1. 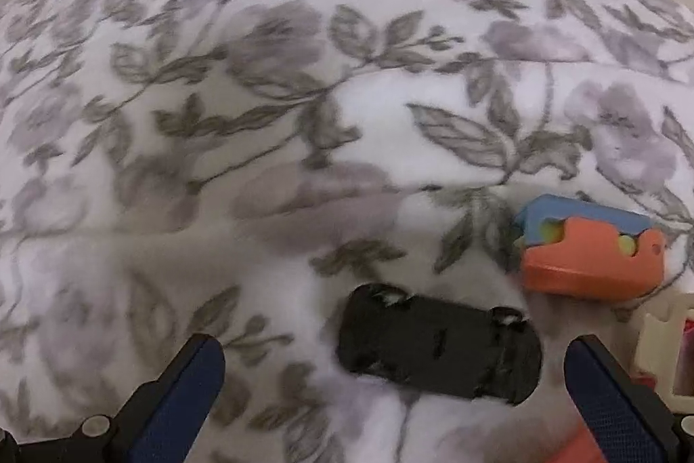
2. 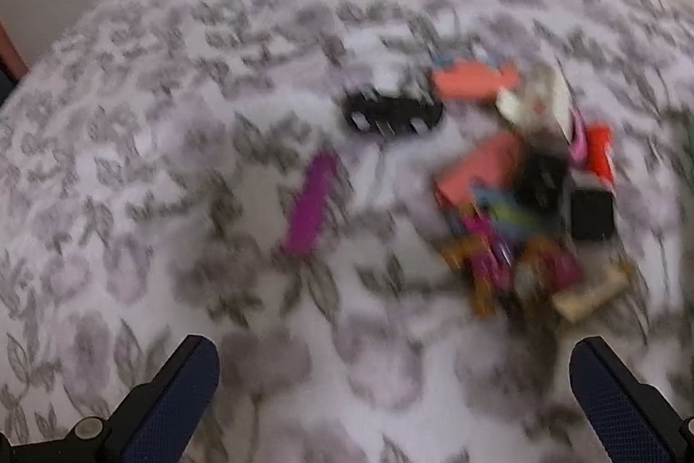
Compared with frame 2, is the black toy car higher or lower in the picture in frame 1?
lower
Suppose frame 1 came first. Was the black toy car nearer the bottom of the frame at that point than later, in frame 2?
yes
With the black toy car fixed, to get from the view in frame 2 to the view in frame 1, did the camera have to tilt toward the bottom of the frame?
no
